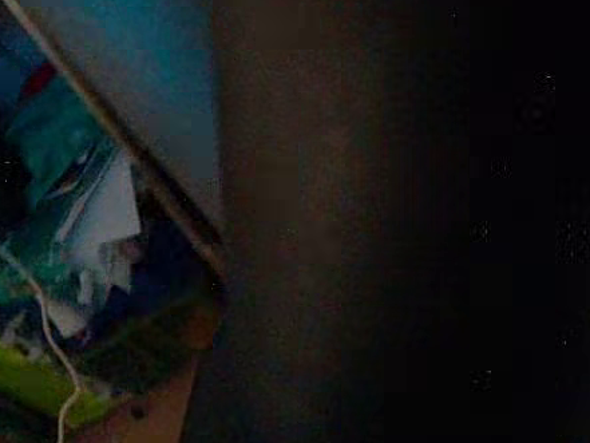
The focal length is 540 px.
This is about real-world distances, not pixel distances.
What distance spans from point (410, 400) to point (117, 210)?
2.176 feet

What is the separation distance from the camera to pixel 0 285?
68.7 centimetres

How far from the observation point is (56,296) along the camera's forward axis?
27.14 inches

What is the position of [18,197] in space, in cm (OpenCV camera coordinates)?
(-36.4, -3.2, 71.5)

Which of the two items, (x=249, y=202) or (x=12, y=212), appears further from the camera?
(x=12, y=212)

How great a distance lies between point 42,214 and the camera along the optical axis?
0.70m

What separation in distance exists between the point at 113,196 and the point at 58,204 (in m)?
0.08

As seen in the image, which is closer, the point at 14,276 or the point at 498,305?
the point at 498,305

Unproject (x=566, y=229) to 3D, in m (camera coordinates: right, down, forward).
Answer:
(0.023, 0.001, 0.046)

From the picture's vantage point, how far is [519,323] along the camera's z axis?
50mm

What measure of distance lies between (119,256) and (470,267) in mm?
690

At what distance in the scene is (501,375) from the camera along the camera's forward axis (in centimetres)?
5.3

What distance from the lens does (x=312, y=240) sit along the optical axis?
48 mm

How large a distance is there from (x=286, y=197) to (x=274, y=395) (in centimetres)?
2.2

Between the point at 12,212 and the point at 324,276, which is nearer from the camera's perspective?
the point at 324,276

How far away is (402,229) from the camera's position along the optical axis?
0.150ft

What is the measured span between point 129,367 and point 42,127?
402 mm

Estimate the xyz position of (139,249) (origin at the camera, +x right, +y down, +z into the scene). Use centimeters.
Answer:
(-21.0, 3.7, 74.0)

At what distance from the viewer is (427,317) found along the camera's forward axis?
0.162ft

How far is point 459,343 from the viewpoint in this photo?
0.166ft
